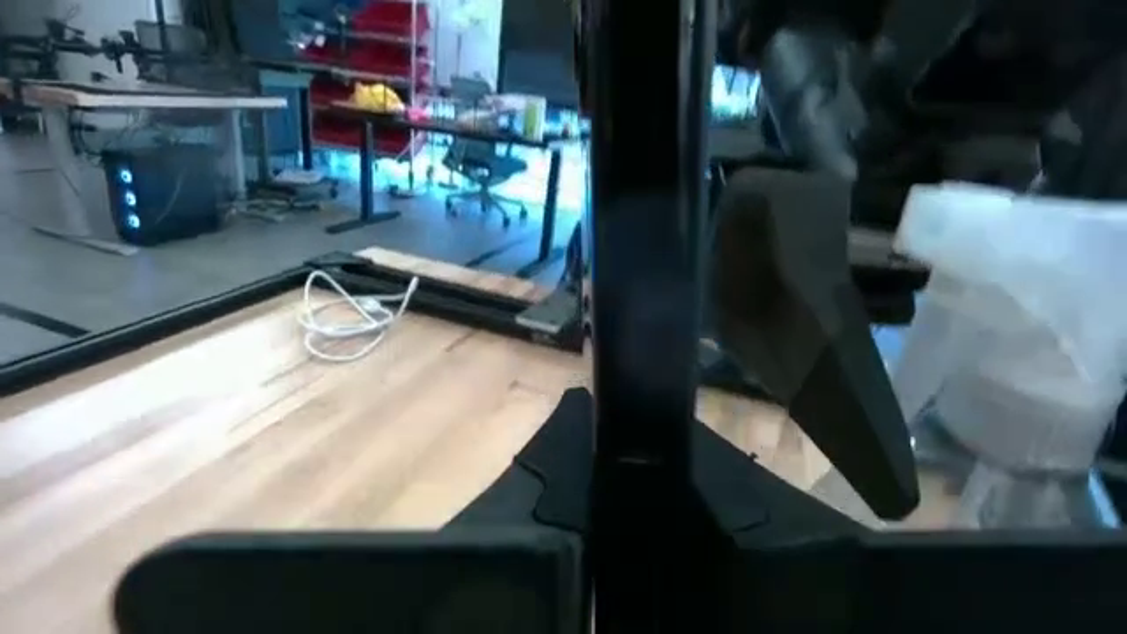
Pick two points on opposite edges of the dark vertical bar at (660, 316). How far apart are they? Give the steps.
Physical size ≈ 1.2 cm
Edges: (594, 317), (698, 316)
Apparent size = √((698 - 594)² + (317 - 316)²) = 104 px
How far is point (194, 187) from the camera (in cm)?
354.8
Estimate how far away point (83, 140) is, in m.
3.222
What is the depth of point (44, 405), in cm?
43.2
